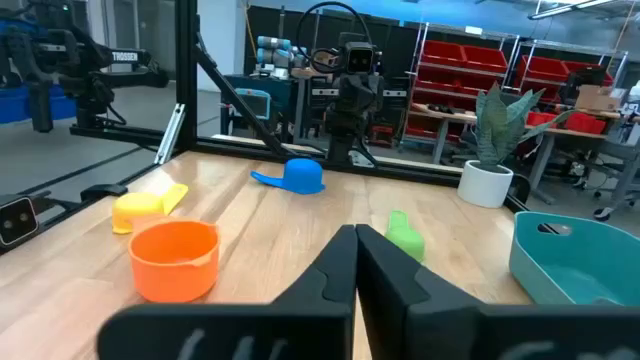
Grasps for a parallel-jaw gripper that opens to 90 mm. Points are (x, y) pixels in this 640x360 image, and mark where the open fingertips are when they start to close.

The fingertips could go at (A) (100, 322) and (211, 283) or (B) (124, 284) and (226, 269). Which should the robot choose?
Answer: B

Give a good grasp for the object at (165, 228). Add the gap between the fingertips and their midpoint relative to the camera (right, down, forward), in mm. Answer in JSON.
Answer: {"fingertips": [[126, 266], [222, 255]], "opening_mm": 90, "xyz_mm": [-146, 80, 327]}

